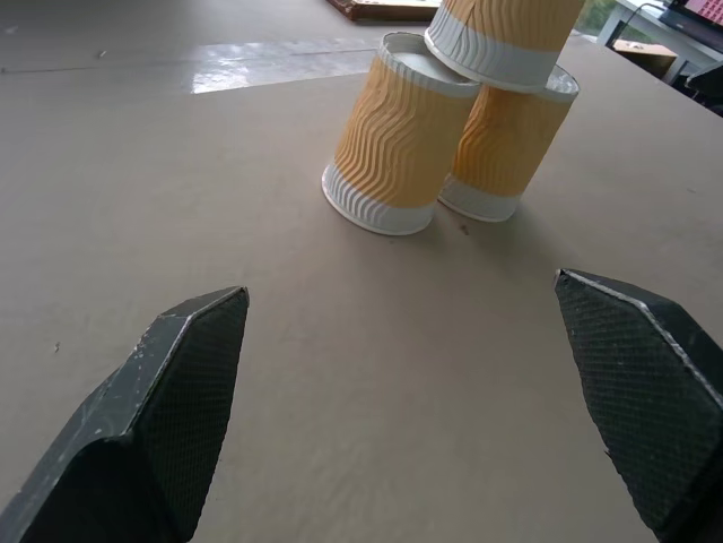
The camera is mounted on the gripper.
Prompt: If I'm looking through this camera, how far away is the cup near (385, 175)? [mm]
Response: Maybe 229 mm.

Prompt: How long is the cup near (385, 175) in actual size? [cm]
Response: About 9.3 cm.

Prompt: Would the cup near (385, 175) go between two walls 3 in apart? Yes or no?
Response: yes

